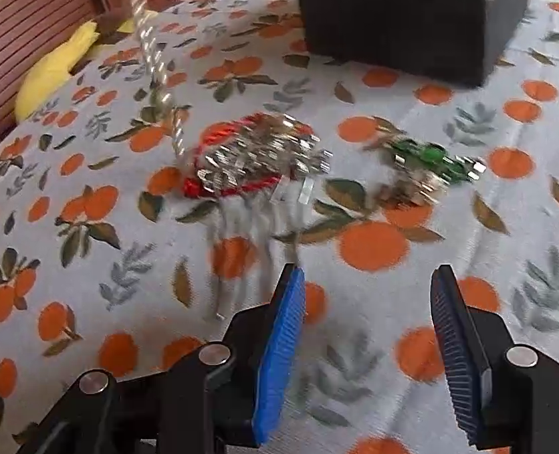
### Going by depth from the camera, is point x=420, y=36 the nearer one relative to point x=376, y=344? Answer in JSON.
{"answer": false}

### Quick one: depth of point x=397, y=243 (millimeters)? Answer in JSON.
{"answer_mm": 156}

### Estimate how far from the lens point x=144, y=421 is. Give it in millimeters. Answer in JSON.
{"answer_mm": 75}

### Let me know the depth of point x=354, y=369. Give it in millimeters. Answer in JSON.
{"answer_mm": 131}

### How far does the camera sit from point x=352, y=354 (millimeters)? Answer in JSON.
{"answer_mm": 135}

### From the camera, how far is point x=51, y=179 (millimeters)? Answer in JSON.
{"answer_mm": 258}

